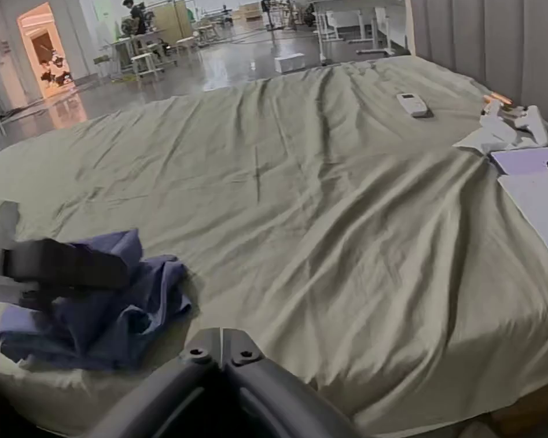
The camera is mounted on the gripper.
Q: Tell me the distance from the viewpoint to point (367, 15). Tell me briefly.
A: Around 4374 mm.
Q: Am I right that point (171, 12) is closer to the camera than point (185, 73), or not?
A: No.
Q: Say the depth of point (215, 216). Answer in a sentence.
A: The camera is 487 mm from point (215, 216).
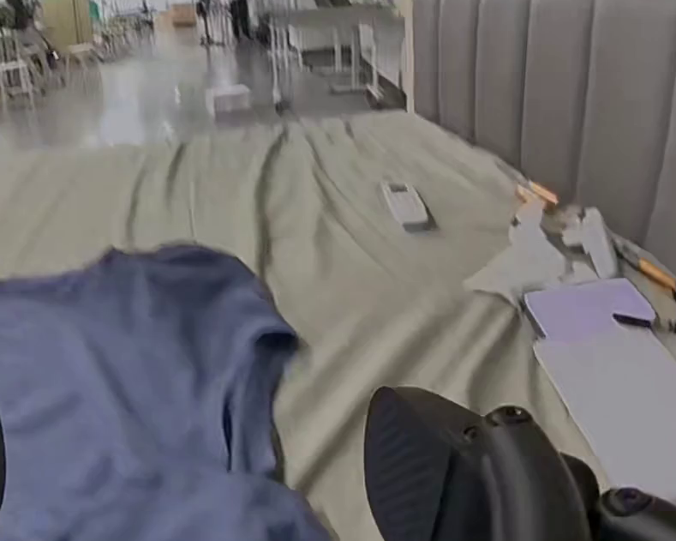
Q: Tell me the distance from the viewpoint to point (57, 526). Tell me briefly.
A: Around 272 mm.
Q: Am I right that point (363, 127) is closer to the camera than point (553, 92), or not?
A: No.
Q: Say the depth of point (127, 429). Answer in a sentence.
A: The camera is 370 mm from point (127, 429).
